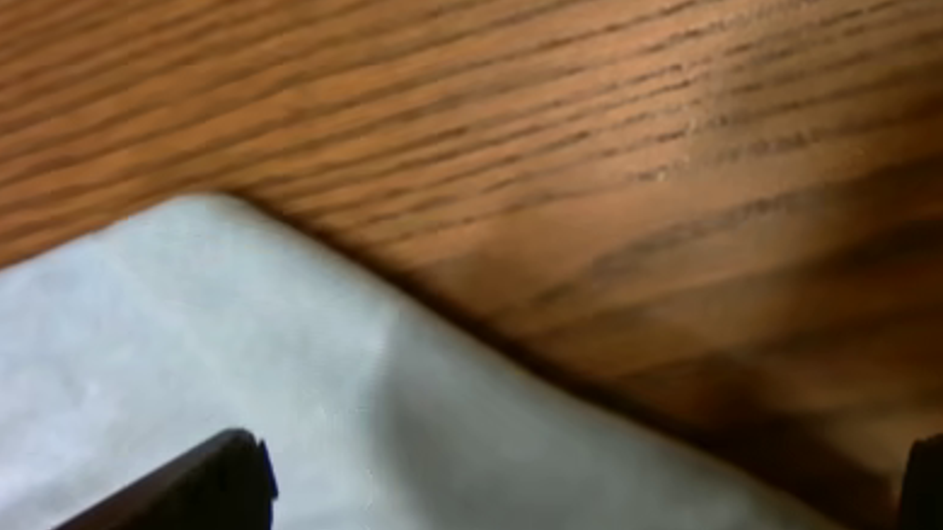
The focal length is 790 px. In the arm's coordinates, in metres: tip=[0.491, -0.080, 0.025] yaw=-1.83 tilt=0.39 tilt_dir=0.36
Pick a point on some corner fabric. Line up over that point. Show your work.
Corner fabric: pixel (487, 507)
Spot straight below the gripper: (628, 390)
Offset right in the picture ≈ -0.024 m
Offset up in the picture ≈ -0.023 m
Picture right, in the arm's axes = (cos(yaw), sin(yaw)) = (cos(-1.83), sin(-1.83)) = (-0.256, -0.967)
Picture up, in the arm's axes = (-sin(yaw), cos(yaw)) = (0.967, -0.256)
Move = offset right × picture right + offset up × picture up = -0.024 × (-0.256, -0.967) + (-0.023) × (0.967, -0.256) = (-0.016, 0.029) m
Target = tip + move = (0.491, -0.080) + (-0.016, 0.029) = (0.475, -0.051) m
Distance to move = √((-0.016)² + 0.029²) = 0.033 m
Already lined up (within 0.02 m)? 0.033 ≥ 0.02, so no
